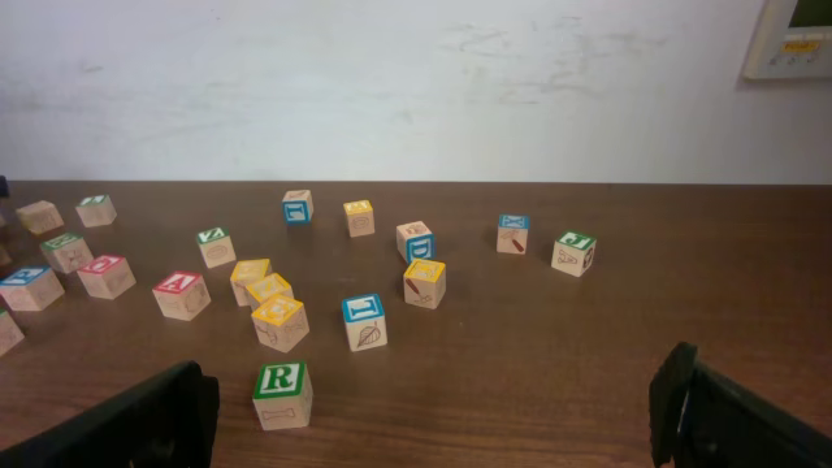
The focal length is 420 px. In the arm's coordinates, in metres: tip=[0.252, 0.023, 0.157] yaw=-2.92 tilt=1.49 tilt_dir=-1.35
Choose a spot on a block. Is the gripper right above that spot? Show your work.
Block: at (281, 398)
Going straight down, the gripper lands: below the image
Error right in the image ≈ -0.091 m
Error up in the image ≈ 0.116 m
Image right, in the arm's axes = (cos(yaw), sin(yaw)) = (cos(-2.92), sin(-2.92)) = (-0.976, -0.220)
Image up, in the arm's axes = (-sin(yaw), cos(yaw)) = (0.220, -0.976)
Move = error right × image right + error up × image up = -0.091 × (-0.976, -0.220) + 0.116 × (0.220, -0.976) = (0.114, -0.093) m
New position = tip + move = (0.252, 0.023) + (0.114, -0.093) = (0.366, -0.070) m
Length of the move = √(0.114² + (-0.093)²) = 0.147 m
Lined up (within 0.02 m)? 0.147 ≥ 0.02, so no
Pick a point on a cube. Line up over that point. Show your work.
Cube: at (362, 307)
Going straight down, the gripper lands: below the image
Error right in the image ≈ -0.047 m
Error up in the image ≈ 0.199 m
Image right, in the arm's axes = (cos(yaw), sin(yaw)) = (cos(-2.92), sin(-2.92)) = (-0.976, -0.220)
Image up, in the arm's axes = (-sin(yaw), cos(yaw)) = (0.220, -0.976)
Move = error right × image right + error up × image up = -0.047 × (-0.976, -0.220) + 0.199 × (0.220, -0.976) = (0.090, -0.184) m
New position = tip + move = (0.252, 0.023) + (0.090, -0.184) = (0.342, -0.161) m
Length of the move = √(0.090² + (-0.184)²) = 0.205 m
Lined up to begin with (within 0.02 m)? 0.205 ≥ 0.02, so no
